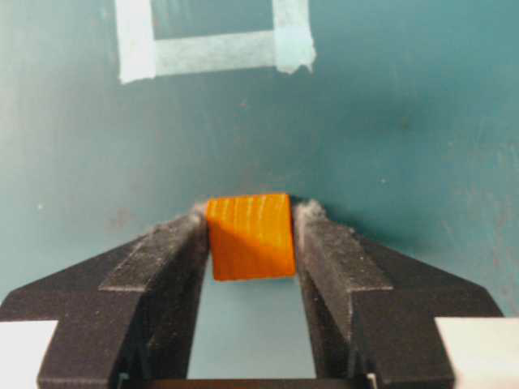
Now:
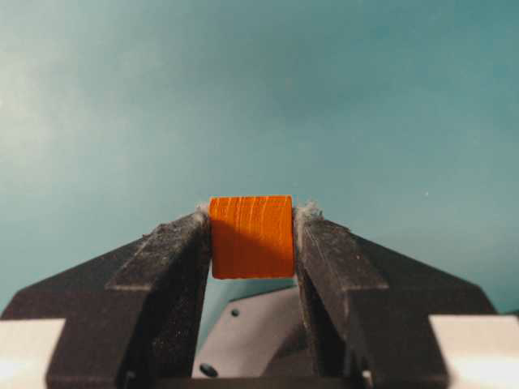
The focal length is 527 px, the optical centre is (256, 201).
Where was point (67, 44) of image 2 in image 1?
out of view
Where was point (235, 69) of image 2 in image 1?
out of view
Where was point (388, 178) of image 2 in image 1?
out of view
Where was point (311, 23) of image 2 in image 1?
out of view
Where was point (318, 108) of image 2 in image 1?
out of view
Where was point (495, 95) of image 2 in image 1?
out of view
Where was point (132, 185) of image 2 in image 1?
out of view
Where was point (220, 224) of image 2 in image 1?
moved
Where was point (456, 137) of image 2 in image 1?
out of view
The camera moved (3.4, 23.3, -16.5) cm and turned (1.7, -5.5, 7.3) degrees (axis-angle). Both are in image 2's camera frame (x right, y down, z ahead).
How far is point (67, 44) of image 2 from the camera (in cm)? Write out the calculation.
Same point in image 1: out of view, so can't triangulate
Depth by eye ≈ 34.3 cm
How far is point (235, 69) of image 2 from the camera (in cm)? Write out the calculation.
Same point in image 1: out of view, so can't triangulate
Depth by eye ≈ 32.9 cm
